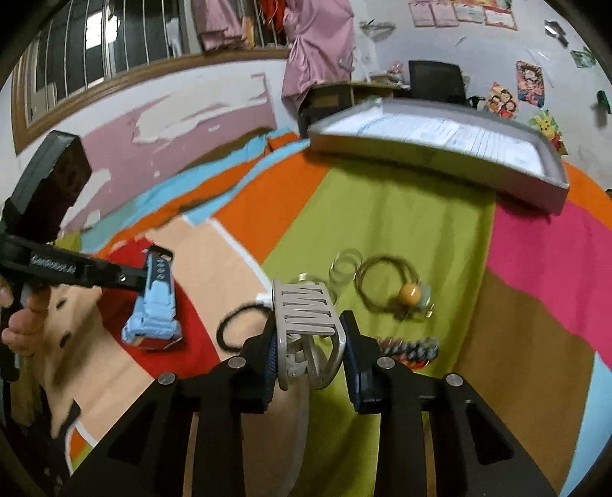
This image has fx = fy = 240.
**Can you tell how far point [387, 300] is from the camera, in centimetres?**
I'd say 18.4 centimetres.

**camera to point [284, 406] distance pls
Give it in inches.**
It's 5.3 inches away.

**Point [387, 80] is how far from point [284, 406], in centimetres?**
Just about 194.6 centimetres.

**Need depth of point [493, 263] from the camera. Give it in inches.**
Point [493, 263] sits about 5.5 inches away.

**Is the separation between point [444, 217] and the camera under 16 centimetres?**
Nope

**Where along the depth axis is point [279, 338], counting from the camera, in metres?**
Somewhere near 0.093 metres.

